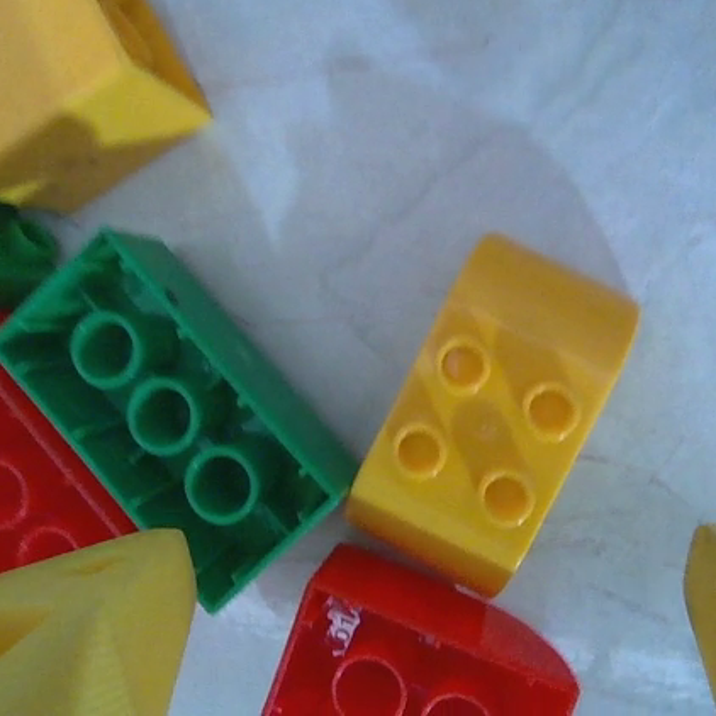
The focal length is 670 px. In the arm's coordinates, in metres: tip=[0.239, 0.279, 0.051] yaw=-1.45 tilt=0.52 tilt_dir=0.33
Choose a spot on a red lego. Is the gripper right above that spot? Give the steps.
Red lego: at (387, 640)
Where the gripper would land: (450, 524)
Error right in the image ≈ -0.012 m
Error up in the image ≈ -0.021 m
Image right, in the arm's axes = (cos(yaw), sin(yaw)) = (cos(-1.45), sin(-1.45)) = (0.121, -0.993)
Image up, in the arm's axes = (-sin(yaw), cos(yaw)) = (0.993, 0.121)
Move = error right · image right + error up · image up = -0.012 · (0.121, -0.993) + (-0.021) · (0.993, 0.121) = (-0.022, 0.009) m
New position = tip + move = (0.239, 0.279) + (-0.022, 0.009) = (0.217, 0.288) m
Distance to move = √((-0.022)² + 0.009²) = 0.024 m
Lined up (within 0.02 m)? 0.024 ≥ 0.02, so no
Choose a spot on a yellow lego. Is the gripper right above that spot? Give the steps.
Yellow lego: at (523, 355)
Where the gripper would land: (450, 524)
Error right in the image ≈ 0.012 m
Error up in the image ≈ 0.028 m
Image right, in the arm's axes = (cos(yaw), sin(yaw)) = (cos(-1.45), sin(-1.45)) = (0.121, -0.993)
Image up, in the arm's axes = (-sin(yaw), cos(yaw)) = (0.993, 0.121)
Move = error right · image right + error up · image up = 0.012 · (0.121, -0.993) + 0.028 · (0.993, 0.121) = (0.029, -0.009) m
New position = tip + move = (0.239, 0.279) + (0.029, -0.009) = (0.268, 0.270) m
Distance to move = √(0.029² + (-0.009)²) = 0.030 m
Lined up (within 0.02 m)? 0.030 ≥ 0.02, so no
